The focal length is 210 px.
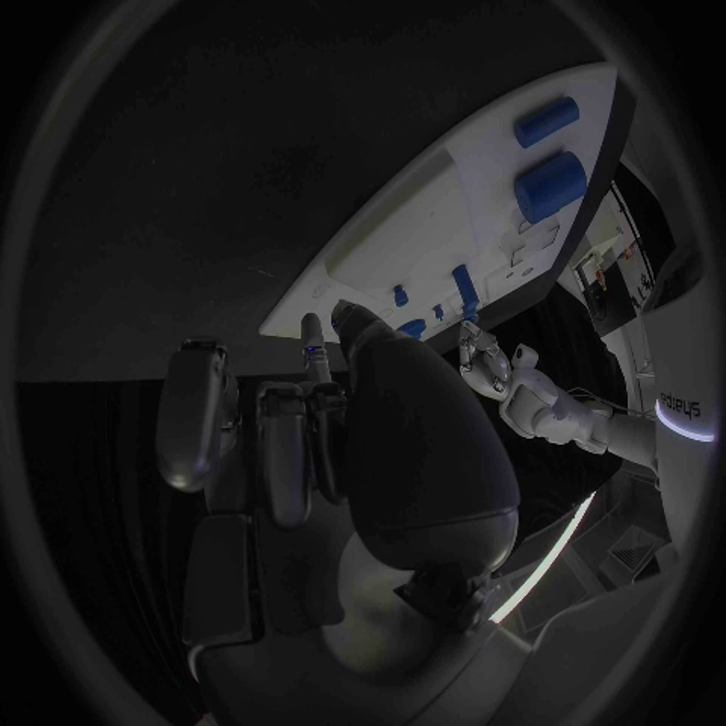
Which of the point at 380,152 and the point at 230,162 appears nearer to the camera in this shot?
the point at 230,162

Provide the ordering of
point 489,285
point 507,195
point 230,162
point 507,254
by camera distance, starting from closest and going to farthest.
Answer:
1. point 230,162
2. point 507,195
3. point 507,254
4. point 489,285

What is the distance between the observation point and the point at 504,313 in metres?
0.54

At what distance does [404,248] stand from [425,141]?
2.55 inches

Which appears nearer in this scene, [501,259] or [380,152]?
[380,152]

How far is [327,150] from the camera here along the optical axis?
8.4 centimetres

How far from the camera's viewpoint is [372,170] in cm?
10.0

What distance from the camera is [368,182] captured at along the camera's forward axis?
0.11 meters

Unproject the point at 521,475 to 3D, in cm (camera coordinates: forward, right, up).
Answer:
(84.5, 90.0, -50.1)

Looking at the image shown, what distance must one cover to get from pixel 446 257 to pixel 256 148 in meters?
0.17

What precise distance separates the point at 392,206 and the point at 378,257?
0.04 m

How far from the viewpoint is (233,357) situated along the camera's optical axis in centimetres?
24.5

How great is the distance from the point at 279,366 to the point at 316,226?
0.25 m

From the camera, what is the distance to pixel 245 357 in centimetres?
25.7

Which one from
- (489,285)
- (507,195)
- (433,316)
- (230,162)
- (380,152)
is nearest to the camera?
(230,162)

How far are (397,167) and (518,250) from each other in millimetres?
168

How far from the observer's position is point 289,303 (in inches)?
7.10

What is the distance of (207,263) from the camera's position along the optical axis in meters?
0.12

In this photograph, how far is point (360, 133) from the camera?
80mm

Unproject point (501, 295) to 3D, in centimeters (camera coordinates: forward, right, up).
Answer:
(34.8, 29.3, 11.0)

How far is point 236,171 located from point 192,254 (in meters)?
0.06

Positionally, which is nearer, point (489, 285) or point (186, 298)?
point (186, 298)

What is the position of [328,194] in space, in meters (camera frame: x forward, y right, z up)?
(0.108, -0.018, 0.083)
